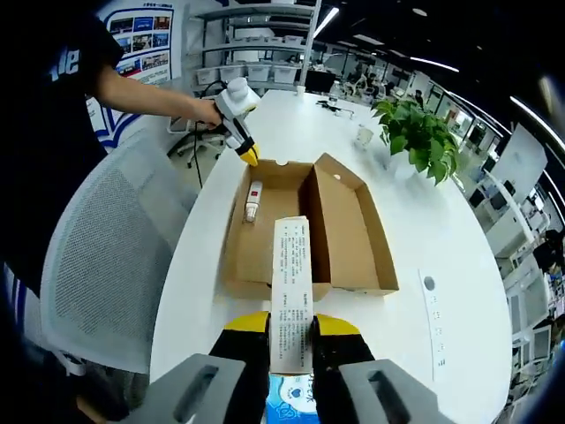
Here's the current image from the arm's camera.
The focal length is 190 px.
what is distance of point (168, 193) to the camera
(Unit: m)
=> 0.356
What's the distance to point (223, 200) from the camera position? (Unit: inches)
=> 17.1
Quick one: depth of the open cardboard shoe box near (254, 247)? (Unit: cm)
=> 36.7
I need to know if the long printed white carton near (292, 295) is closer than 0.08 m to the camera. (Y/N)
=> N.
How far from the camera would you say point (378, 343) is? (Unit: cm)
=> 27.4
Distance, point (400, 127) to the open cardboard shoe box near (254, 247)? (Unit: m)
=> 0.570
